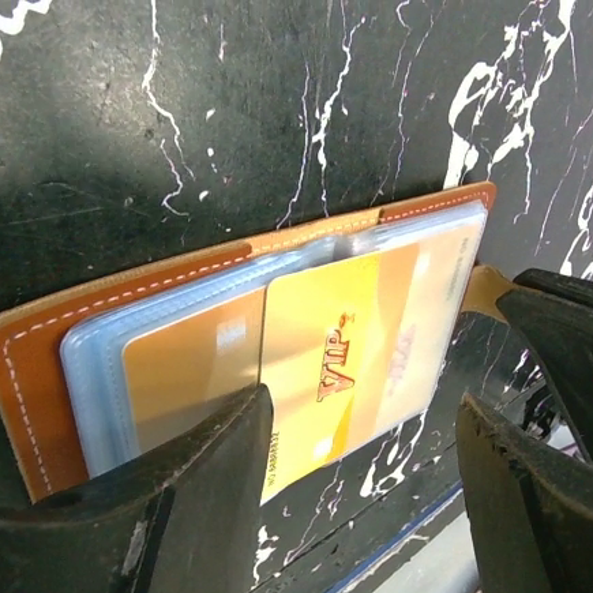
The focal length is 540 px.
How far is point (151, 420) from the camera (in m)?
0.12
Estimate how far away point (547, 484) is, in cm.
8.2
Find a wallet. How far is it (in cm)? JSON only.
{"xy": [351, 252], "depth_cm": 14.6}
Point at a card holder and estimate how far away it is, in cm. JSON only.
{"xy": [19, 341], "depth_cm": 9.4}
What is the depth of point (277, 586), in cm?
25.5
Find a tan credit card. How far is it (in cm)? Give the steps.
Position in the image: (183, 367)
Endpoints: (130, 399), (260, 346)
Size in the image = sqrt((260 - 130)**2 + (399 - 346)**2) = 140 px
Actual size ~ 3.4 cm
Distance from the camera = focal length * actual size / size in the image = 540 * 3.4 / 140 = 13.1 cm
